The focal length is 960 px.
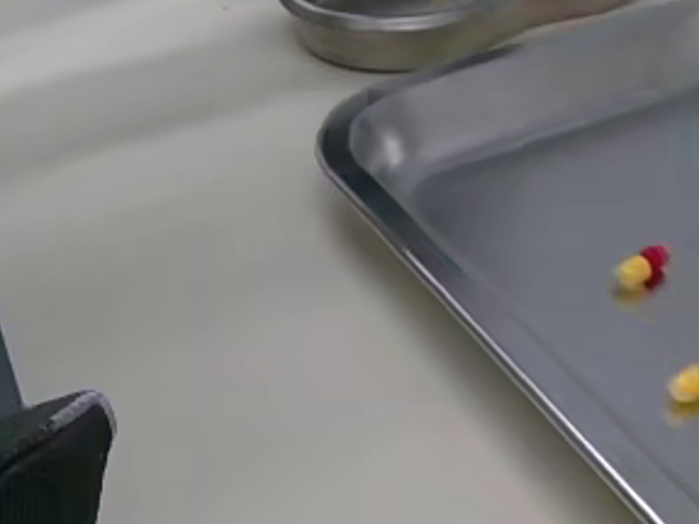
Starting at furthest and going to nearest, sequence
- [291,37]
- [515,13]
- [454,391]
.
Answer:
[291,37]
[515,13]
[454,391]

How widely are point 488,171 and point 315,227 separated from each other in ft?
0.216

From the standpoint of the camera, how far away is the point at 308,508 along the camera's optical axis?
22.4 centimetres

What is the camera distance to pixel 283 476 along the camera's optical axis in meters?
0.234

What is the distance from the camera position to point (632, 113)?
0.362 m

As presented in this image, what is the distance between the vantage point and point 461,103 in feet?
1.129

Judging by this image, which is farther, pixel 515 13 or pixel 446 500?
pixel 515 13

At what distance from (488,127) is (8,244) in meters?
0.175

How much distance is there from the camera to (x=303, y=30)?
0.421 m

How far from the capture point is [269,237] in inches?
12.75

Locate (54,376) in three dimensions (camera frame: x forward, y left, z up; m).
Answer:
(0.272, 0.084, -0.033)

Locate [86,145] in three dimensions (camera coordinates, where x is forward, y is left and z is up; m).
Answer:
(0.390, 0.105, 0.046)

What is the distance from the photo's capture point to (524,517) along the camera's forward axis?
216mm

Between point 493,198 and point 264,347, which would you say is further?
point 493,198

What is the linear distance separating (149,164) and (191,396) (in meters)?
0.137

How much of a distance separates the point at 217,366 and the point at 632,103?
0.195m

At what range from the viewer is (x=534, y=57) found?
34.7 cm

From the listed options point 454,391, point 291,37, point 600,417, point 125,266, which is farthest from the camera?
point 291,37

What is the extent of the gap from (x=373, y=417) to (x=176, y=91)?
0.741 feet

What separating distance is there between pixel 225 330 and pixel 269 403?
0.121 feet

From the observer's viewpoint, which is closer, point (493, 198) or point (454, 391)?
point (454, 391)

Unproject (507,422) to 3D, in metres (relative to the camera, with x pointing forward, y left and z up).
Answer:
(0.241, -0.041, -0.041)

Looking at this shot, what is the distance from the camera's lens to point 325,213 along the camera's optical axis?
333 millimetres
